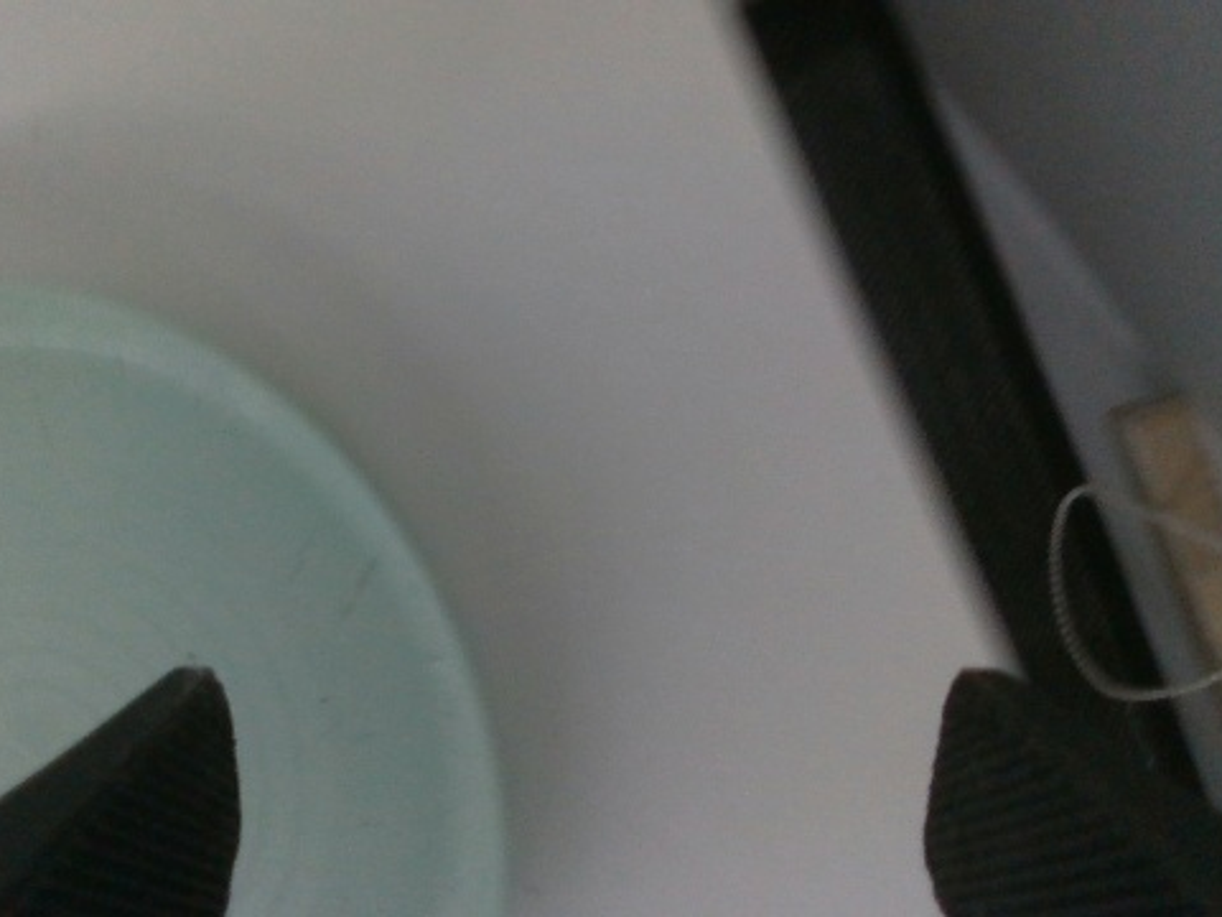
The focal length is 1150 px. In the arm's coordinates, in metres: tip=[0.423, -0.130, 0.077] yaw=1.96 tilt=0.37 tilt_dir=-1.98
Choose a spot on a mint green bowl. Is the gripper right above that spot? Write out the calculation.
Mint green bowl: pixel (36, 513)
Spot straight below the gripper: (680, 603)
Error right in the image ≈ -0.115 m
Error up in the image ≈ 0.013 m
Image right, in the arm's axes = (cos(yaw), sin(yaw)) = (cos(1.96), sin(1.96)) = (-0.379, 0.925)
Image up, in the arm's axes = (-sin(yaw), cos(yaw)) = (-0.925, -0.379)
Move = error right · image right + error up · image up = -0.115 · (-0.379, 0.925) + 0.013 · (-0.925, -0.379) = (0.032, -0.111) m
New position = tip + move = (0.423, -0.130) + (0.032, -0.111) = (0.455, -0.241) m
Distance to move = √(0.032² + (-0.111)²) = 0.116 m
Lined up (within 0.02 m)? 0.116 ≥ 0.02, so no
